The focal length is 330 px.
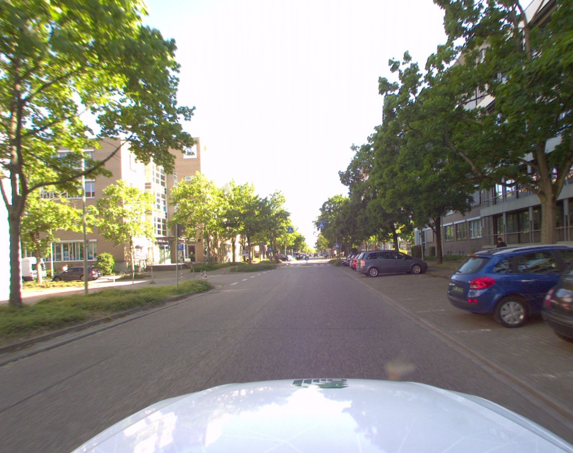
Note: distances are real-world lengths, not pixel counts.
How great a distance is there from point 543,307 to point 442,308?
3.50 meters

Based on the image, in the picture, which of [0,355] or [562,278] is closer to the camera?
[562,278]

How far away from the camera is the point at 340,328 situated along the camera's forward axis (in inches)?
264

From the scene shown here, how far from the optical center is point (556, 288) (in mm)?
4503

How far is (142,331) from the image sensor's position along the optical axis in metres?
7.60

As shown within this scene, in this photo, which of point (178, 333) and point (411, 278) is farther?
point (411, 278)

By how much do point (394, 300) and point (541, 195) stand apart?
7.96 meters

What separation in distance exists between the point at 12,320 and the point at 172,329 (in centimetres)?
341

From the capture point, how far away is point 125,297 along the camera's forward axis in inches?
477

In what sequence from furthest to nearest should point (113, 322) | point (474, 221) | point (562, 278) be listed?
point (474, 221)
point (113, 322)
point (562, 278)

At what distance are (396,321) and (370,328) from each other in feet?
3.40

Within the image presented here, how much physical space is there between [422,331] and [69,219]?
92.0 ft

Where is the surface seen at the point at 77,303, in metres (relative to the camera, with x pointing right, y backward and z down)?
(-6.27, -10.49, 2.32)

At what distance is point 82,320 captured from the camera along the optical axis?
872 centimetres

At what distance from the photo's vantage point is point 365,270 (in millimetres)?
19861

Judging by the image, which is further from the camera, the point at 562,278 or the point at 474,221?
the point at 474,221

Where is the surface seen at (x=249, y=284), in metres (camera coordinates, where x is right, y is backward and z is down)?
(-2.08, -19.27, 3.35)

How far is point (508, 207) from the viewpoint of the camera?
2812 cm

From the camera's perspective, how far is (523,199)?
1026 inches

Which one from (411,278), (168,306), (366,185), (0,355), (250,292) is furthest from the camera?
(366,185)

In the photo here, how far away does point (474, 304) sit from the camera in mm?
6010

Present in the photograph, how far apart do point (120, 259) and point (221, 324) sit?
130 ft

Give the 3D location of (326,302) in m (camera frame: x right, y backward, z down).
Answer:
(1.30, -10.45, 2.43)
